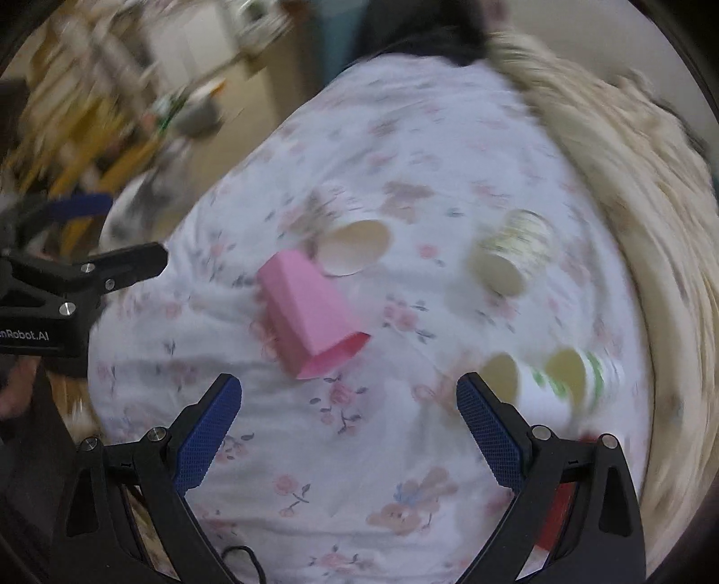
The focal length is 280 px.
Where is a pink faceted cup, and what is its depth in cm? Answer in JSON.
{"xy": [310, 319], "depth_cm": 19.4}
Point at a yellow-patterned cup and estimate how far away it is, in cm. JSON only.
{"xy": [515, 252], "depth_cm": 21.6}
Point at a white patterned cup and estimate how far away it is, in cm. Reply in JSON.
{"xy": [353, 245], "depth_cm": 24.4}
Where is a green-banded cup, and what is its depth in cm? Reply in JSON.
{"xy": [580, 378], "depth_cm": 16.5}
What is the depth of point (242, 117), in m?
1.187
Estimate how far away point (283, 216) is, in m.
0.297
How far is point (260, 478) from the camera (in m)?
0.195
